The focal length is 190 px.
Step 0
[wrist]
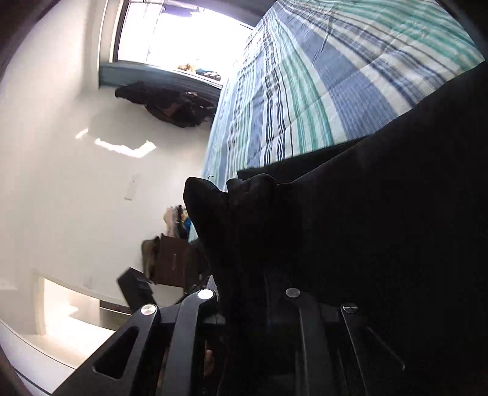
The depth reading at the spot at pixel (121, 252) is 1.61 m.
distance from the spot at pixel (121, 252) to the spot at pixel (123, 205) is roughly 0.51 m
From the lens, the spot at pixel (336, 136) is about 0.15 m away.
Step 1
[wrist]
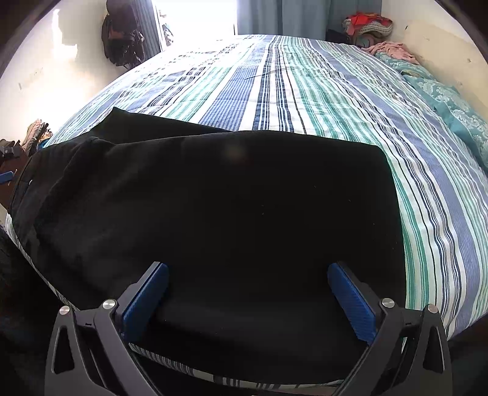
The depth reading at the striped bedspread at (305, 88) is 0.30 m.
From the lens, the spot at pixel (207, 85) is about 0.32 m away.
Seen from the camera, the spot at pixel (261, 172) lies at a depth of 0.13 m.
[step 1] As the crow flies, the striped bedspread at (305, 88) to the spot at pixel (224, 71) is 0.22 m.
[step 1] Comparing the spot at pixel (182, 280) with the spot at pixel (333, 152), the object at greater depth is the spot at pixel (333, 152).
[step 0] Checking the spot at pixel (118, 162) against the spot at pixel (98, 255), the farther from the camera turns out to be the spot at pixel (118, 162).
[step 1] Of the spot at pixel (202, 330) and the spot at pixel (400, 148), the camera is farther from the spot at pixel (400, 148).
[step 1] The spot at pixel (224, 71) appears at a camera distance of 0.38 m.
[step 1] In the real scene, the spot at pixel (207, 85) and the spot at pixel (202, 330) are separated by 0.40 m, point to point.
